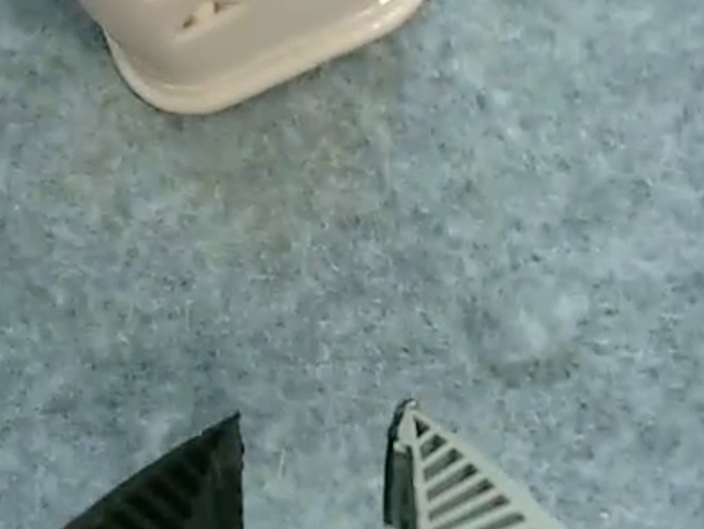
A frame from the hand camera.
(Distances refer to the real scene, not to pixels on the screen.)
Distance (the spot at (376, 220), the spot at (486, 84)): 35 mm.
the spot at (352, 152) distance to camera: 166 mm.
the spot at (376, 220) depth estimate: 163 mm.
